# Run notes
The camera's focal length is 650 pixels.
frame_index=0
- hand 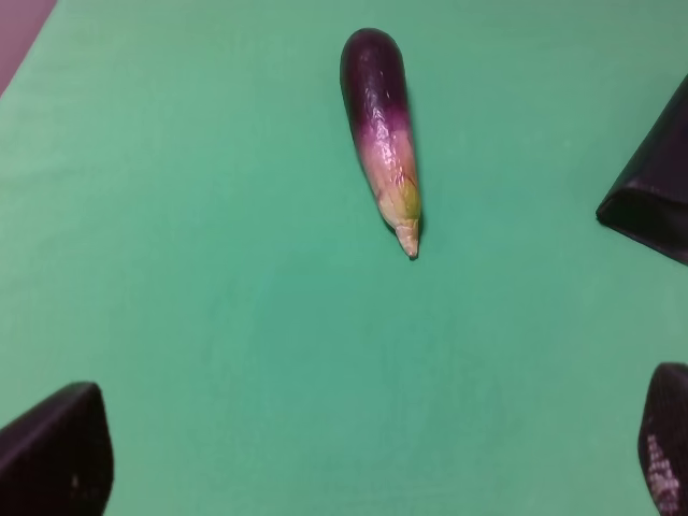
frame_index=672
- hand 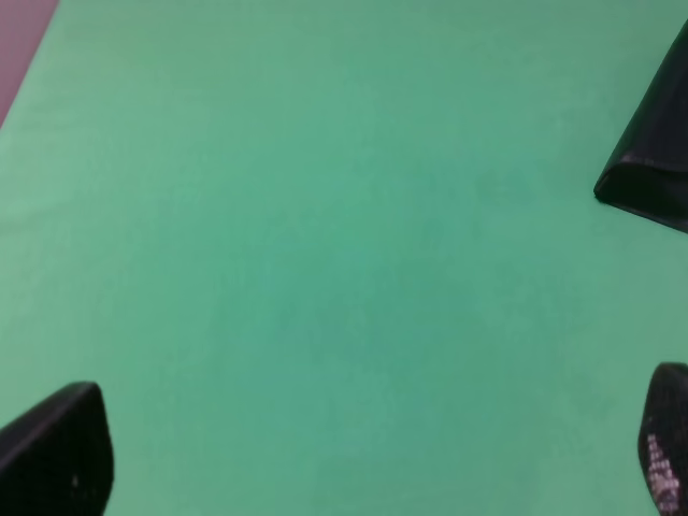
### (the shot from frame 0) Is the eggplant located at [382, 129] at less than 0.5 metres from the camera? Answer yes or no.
Yes.

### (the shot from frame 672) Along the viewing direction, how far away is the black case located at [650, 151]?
Relative to the camera, the black case located at [650, 151] sits at a depth of 0.408 metres.

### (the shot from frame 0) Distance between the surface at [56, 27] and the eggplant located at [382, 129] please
distance from the surface at [56, 27] to the eggplant located at [382, 129] is roughly 0.263 metres

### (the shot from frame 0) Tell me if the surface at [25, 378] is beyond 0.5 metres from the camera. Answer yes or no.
No.

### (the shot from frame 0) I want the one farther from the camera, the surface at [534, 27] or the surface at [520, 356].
Comparing the surface at [534, 27] with the surface at [520, 356], the object at greater depth is the surface at [534, 27].

